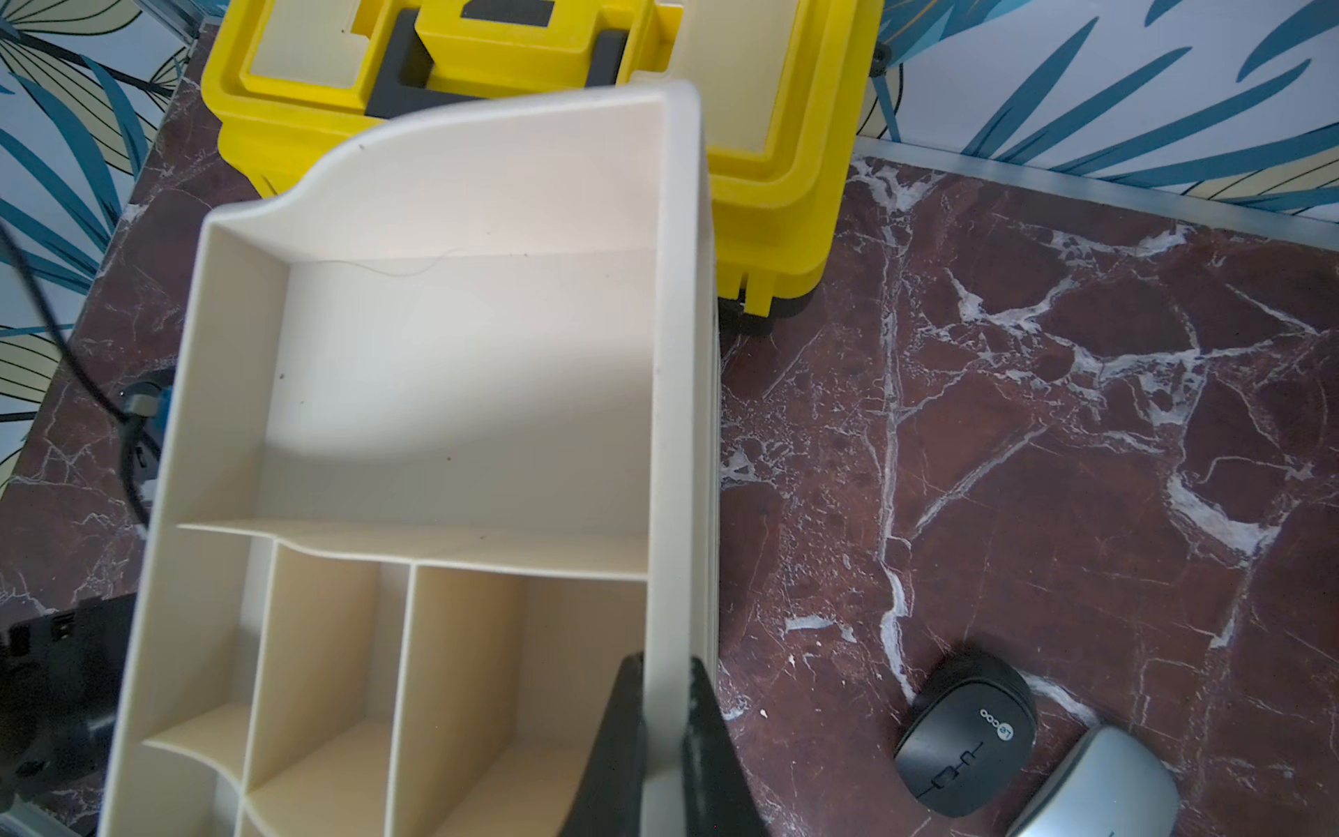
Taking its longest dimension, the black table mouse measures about 9.9 cm.
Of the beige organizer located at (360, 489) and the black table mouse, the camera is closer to the beige organizer.
